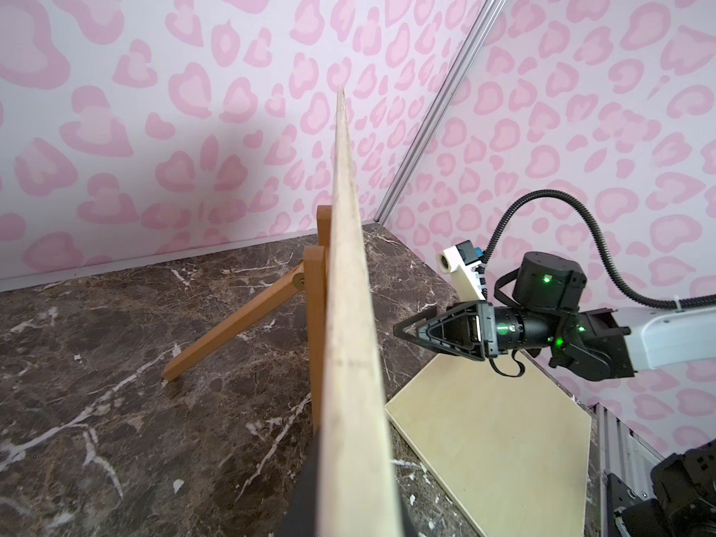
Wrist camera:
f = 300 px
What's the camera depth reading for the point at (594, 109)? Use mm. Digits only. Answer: 666
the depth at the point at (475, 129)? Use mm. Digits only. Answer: 805
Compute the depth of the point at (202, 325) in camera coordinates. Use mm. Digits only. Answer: 415
